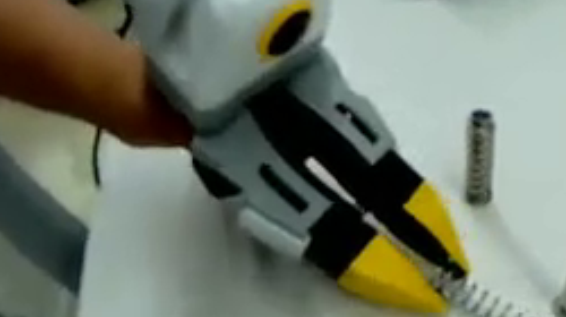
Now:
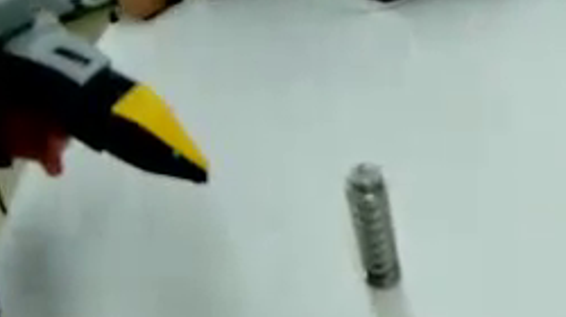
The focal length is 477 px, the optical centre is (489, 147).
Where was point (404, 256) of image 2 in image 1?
[491, 184]
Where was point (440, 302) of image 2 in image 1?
[523, 214]
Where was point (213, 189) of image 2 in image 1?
hidden
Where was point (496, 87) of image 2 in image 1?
[541, 64]
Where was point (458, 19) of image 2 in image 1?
[499, 7]
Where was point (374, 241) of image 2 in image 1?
[480, 166]
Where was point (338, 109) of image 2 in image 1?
[414, 79]
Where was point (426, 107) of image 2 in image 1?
[487, 79]
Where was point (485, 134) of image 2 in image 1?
[537, 100]
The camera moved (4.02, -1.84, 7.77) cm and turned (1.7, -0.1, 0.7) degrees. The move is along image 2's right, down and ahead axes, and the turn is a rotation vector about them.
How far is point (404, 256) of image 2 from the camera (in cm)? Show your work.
In image 1: (491, 184)
Lens distortion: small
Corrected for the turn = (491, 184) rotated by (-1.7, 0.1, -0.7) degrees = (492, 198)
Shift in x = 492 - 404 = 88 px
Pixels from centre = 492 - 489 = 3 px
Depth = (focal length · move right - pixels from centre · move ahead) / shift = (477 · 4.02 - 3 · 7.77) / 88 = (1917.54 - 23.31) / 88 = 1894.23 / 88 = 21.5 cm
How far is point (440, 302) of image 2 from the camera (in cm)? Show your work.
In image 1: (523, 214)
Lens distortion: too large to triangulate
Depth ≈ 18.8 cm
